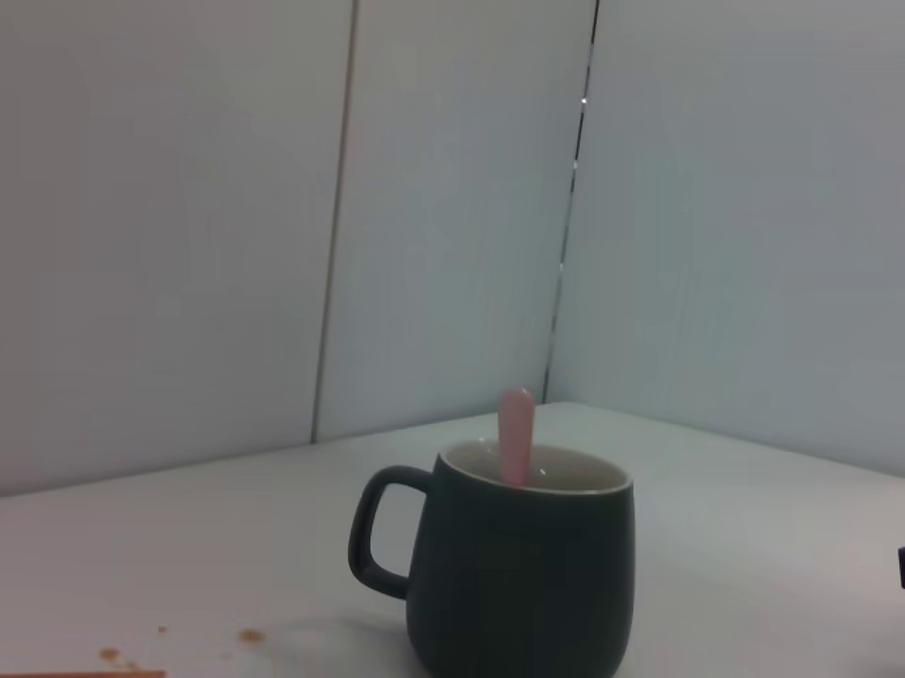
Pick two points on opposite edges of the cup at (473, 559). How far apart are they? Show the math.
Actual size ≈ 12.1 cm
Edges: (349, 559), (632, 559)
Size in the image = 632 - 349 = 283 px
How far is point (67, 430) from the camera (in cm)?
53.0
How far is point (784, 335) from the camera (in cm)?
81.6
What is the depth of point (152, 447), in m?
0.57
